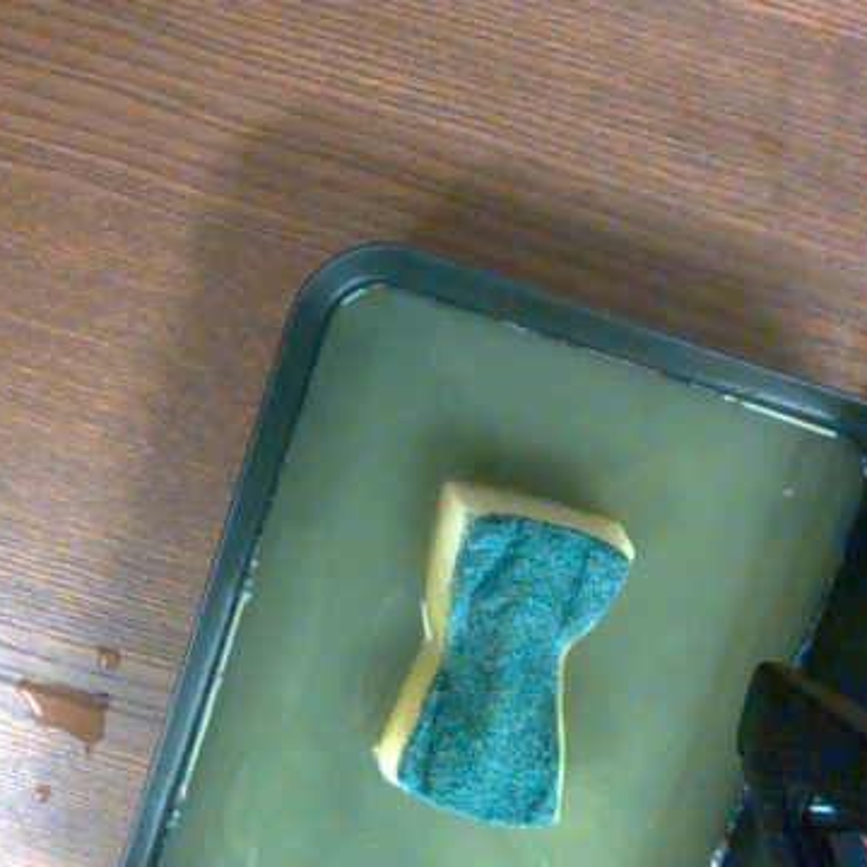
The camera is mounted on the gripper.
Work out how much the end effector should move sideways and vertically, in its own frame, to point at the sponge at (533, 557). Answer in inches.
1.9 in to the right; 2.1 in down.
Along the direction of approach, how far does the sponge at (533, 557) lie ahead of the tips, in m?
Approximately 0.109 m.
